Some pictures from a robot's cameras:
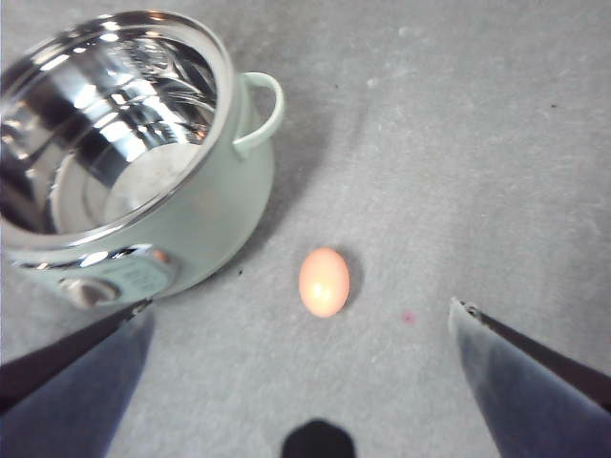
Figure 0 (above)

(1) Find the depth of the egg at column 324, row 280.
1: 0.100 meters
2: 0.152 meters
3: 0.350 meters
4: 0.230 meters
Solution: 3
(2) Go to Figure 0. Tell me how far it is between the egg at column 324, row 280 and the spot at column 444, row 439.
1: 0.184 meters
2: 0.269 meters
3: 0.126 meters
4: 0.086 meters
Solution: 2
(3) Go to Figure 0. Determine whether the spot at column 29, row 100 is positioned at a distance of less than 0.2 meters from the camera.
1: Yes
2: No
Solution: 2
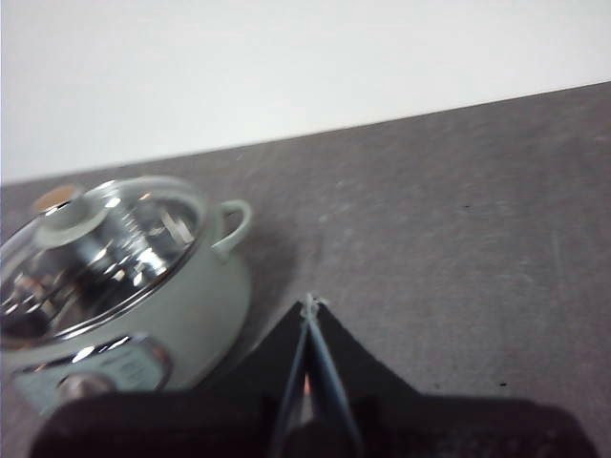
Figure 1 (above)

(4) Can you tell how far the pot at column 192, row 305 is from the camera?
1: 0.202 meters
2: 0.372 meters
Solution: 2
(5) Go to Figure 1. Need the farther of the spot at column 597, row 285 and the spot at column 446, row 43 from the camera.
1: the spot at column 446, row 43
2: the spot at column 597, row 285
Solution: 1
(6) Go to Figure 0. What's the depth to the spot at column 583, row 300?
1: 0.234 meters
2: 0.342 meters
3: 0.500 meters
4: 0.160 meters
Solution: 2
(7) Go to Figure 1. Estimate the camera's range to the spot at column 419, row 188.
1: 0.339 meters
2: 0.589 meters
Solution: 2
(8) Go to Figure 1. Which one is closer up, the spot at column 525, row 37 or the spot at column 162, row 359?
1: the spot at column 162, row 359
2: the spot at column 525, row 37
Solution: 1
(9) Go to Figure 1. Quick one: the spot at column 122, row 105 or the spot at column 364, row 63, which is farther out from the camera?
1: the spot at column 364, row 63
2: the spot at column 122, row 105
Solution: 2
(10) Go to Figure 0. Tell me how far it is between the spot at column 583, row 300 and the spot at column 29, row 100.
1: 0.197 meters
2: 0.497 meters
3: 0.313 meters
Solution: 2
